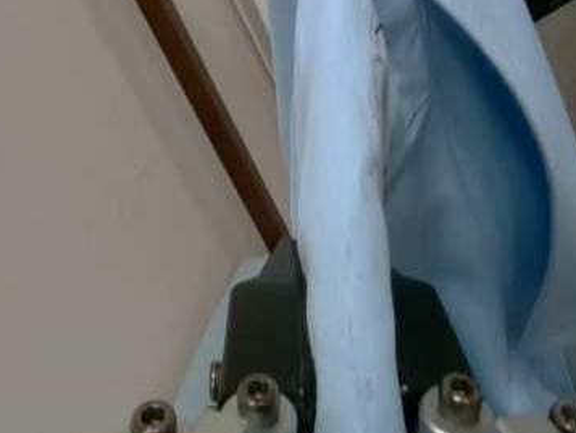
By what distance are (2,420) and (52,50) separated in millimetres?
380

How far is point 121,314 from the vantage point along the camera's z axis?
69.9 cm

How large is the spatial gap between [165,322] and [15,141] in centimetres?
27.7

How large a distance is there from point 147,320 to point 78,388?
0.464 ft

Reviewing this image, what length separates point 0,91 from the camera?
0.63 m

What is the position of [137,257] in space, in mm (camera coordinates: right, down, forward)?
(-218, 45, 751)

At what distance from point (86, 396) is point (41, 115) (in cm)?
27.5

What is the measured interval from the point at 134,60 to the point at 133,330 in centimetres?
34.4

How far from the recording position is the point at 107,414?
64.1cm

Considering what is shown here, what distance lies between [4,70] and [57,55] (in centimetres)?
9.0

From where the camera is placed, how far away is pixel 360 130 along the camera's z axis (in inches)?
4.86

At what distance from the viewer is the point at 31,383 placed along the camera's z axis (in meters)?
0.56

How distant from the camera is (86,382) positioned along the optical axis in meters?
0.63

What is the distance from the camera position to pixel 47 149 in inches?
26.11

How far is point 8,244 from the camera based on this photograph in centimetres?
58.4

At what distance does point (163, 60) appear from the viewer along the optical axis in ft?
3.09

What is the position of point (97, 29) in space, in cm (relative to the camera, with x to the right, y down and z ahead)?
(-28.9, -21.1, 80.4)

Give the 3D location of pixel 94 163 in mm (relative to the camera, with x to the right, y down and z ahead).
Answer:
(-268, -54, 721)
